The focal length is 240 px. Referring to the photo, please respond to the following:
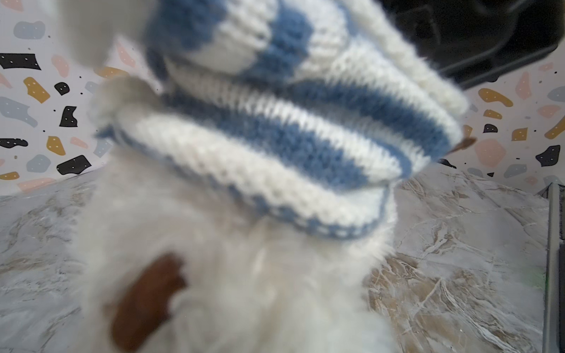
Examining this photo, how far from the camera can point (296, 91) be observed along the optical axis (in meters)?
0.055

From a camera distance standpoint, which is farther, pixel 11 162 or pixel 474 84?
pixel 11 162

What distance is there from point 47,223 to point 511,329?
651 millimetres

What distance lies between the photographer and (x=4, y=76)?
0.385 m

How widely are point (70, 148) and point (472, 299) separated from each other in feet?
2.420

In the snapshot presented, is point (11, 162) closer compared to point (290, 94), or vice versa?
point (290, 94)

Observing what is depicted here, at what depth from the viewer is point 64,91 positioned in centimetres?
45.0

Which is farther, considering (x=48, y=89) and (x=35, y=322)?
(x=48, y=89)

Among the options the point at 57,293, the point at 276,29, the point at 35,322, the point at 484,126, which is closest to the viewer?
the point at 276,29

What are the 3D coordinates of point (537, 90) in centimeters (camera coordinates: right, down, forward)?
(51.1, -16.2, 52.8)

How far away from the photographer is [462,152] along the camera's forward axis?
630 mm

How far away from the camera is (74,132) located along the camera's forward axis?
47.9 cm

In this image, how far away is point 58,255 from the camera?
1.016 ft

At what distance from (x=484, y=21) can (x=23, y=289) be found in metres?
0.455

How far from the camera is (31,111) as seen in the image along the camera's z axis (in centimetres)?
42.2

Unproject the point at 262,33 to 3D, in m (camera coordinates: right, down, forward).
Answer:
(-0.004, -0.026, 0.047)

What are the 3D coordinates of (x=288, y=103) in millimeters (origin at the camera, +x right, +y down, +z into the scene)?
(1, -15, 54)

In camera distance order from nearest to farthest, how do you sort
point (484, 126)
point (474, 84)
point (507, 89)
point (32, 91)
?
1. point (474, 84)
2. point (32, 91)
3. point (507, 89)
4. point (484, 126)

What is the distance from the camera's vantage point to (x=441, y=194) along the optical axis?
0.488 meters

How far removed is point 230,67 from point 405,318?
1.065 ft

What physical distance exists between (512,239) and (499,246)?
37 mm

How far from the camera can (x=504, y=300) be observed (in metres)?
0.307

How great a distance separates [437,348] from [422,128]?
0.951 ft
